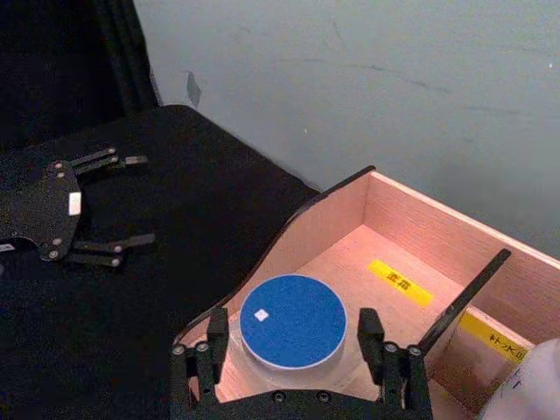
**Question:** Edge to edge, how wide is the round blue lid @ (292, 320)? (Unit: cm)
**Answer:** 4.6 cm

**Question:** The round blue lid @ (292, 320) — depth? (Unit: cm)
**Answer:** 14.9 cm

